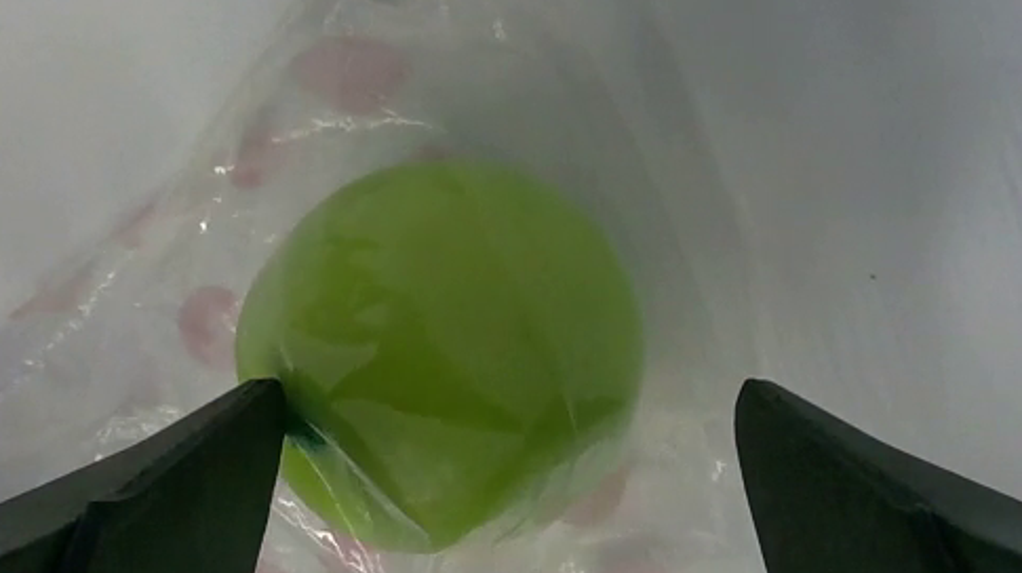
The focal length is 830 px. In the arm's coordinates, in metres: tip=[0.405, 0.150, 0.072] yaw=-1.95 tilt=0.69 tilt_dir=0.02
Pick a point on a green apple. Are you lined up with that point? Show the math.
Green apple: pixel (445, 317)
Going straight down, the gripper lands at: (506, 400)
Offset right in the picture ≈ -0.012 m
Offset up in the picture ≈ 0.015 m
Picture right, in the arm's axes = (cos(yaw), sin(yaw)) = (cos(-1.95), sin(-1.95)) = (-0.370, -0.929)
Picture up, in the arm's axes = (-sin(yaw), cos(yaw)) = (0.929, -0.370)
Move = offset right · picture right + offset up · picture up = -0.012 · (-0.370, -0.929) + 0.015 · (0.929, -0.370) = (0.018, 0.006) m
New position = tip + move = (0.405, 0.150) + (0.018, 0.006) = (0.423, 0.156) m
Distance to move = √(0.018² + 0.006²) = 0.019 m
Lined up (within 0.02 m)? 0.019 < 0.02, so yes
